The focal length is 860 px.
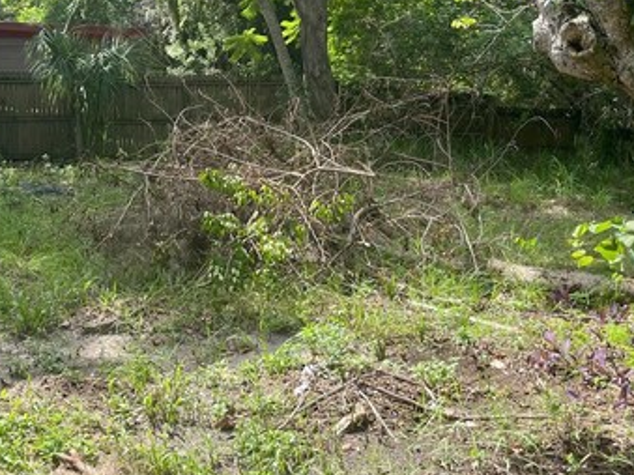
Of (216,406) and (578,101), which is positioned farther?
(578,101)

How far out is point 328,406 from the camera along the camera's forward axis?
13.1 feet

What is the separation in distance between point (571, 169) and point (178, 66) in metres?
7.30

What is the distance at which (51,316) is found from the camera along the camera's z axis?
204 inches

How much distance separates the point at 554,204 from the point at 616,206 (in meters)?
0.61

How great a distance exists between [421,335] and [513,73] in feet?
26.5

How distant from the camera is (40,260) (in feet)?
21.1

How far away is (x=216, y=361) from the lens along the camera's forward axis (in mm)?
4585

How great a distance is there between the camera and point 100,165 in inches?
302

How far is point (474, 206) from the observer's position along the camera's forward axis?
258 inches

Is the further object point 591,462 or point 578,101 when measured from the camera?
point 578,101

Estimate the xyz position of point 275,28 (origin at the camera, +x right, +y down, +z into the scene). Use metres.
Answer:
(-0.57, -2.93, 11.96)

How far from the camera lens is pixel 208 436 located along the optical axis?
370 centimetres

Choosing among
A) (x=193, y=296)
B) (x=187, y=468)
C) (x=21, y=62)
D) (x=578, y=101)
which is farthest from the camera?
(x=21, y=62)

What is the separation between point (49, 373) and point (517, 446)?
2.27m

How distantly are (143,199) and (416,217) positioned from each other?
2.03 metres

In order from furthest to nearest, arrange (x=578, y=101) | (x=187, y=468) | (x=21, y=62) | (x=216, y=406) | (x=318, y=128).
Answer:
(x=21, y=62)
(x=578, y=101)
(x=318, y=128)
(x=216, y=406)
(x=187, y=468)

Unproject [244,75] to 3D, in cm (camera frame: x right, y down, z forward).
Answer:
(-119, -265, 1394)

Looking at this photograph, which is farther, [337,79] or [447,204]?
[337,79]

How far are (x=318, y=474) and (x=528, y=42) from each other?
8.98 m

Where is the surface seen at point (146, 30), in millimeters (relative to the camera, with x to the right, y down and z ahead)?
(-3300, -4022, 16307)

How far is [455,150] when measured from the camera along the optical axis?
40.2 feet

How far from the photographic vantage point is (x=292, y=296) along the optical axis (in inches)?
221
